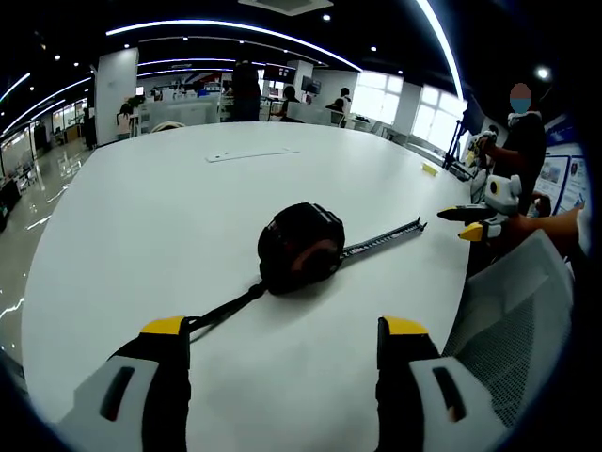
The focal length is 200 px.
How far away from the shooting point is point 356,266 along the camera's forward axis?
0.247 m

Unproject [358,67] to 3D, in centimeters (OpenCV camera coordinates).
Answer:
(212.9, -534.8, 456.6)

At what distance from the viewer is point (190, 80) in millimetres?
4260

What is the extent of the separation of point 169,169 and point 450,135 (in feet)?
19.463

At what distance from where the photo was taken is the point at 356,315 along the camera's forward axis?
0.189 m

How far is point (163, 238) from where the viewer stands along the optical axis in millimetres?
224

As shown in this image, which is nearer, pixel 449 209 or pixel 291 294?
pixel 291 294

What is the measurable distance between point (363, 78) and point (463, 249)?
7059 mm

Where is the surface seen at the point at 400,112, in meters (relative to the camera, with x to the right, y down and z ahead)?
(3.101, -3.457, 4.407)

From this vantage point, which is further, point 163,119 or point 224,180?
point 163,119

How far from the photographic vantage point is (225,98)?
2497 millimetres

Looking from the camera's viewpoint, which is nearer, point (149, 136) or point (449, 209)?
point (449, 209)

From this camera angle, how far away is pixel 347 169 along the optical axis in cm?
56.0

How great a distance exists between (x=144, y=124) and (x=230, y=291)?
3.190 metres

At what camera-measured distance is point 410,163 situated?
0.975m

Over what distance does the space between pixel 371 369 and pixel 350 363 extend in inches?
0.88

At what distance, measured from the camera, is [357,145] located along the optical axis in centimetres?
96.2
